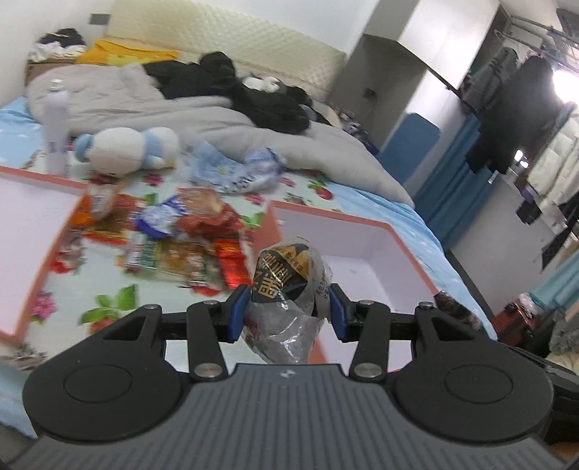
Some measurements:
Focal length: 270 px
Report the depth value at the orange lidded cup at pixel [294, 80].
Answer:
no orange lidded cup in view
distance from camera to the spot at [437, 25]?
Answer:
127.7 cm
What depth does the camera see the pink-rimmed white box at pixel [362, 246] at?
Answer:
61.9 cm
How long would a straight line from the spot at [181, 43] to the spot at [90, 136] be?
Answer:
146.0 cm
